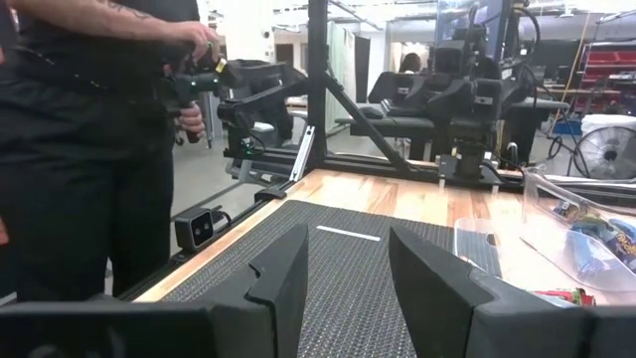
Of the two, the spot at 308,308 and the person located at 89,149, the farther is the person located at 89,149.
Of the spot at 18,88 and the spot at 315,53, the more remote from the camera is the spot at 315,53.
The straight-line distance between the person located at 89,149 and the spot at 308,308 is 50.8cm.
